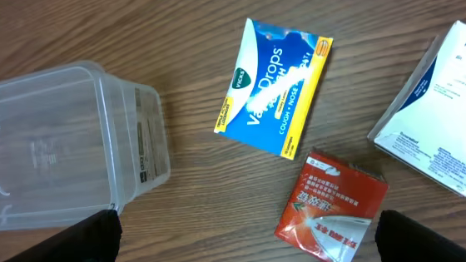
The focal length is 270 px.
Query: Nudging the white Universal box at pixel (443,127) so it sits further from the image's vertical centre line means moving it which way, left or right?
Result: right
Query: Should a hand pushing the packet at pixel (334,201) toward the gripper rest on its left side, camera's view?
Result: no
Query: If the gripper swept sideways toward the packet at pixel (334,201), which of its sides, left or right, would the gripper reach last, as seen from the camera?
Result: right
